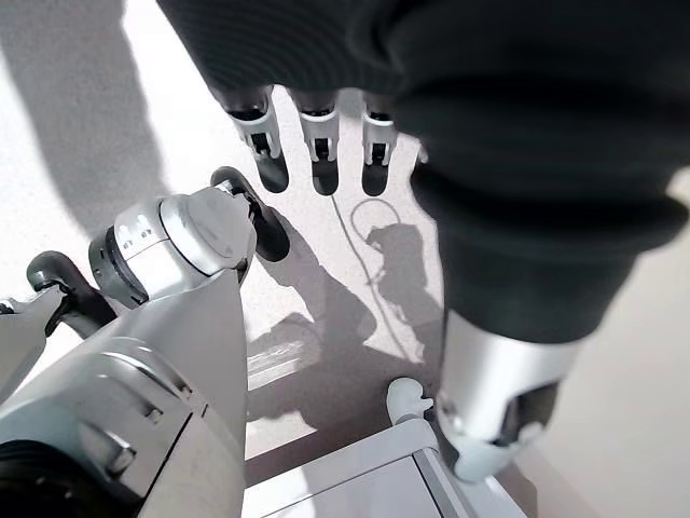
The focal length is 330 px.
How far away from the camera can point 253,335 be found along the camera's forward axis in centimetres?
72.5

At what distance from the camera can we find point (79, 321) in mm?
608

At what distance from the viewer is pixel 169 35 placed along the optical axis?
52.1 centimetres

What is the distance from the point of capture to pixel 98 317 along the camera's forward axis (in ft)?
2.050

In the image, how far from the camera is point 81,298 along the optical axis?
604mm

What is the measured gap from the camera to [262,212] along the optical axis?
61.3cm

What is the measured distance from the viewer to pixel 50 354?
642 millimetres

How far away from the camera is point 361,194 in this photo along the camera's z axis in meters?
0.678
